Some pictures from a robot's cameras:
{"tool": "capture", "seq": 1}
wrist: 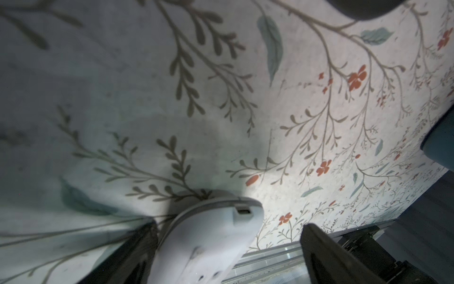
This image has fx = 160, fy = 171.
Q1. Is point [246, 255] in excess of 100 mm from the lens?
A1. Yes.

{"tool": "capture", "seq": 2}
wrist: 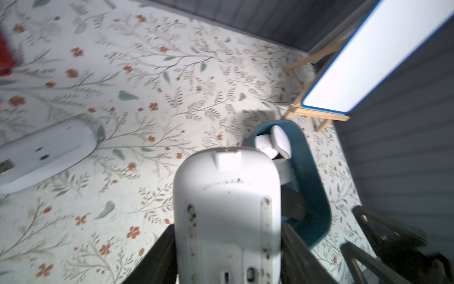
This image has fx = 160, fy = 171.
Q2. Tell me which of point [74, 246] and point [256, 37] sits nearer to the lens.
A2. Point [74, 246].

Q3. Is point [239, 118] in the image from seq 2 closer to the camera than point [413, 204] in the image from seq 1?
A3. Yes.

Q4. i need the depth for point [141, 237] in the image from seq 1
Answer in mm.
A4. About 83 mm.

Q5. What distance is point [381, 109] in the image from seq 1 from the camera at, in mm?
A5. About 133 mm.

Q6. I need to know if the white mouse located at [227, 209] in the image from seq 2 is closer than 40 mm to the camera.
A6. No.

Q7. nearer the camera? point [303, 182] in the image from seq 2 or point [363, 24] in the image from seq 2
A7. Point [363, 24] in the image from seq 2.

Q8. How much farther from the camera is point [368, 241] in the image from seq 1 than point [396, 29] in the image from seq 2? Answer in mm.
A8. 59 mm.

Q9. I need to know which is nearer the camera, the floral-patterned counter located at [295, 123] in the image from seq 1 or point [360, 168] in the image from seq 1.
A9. The floral-patterned counter located at [295, 123] in the image from seq 1.

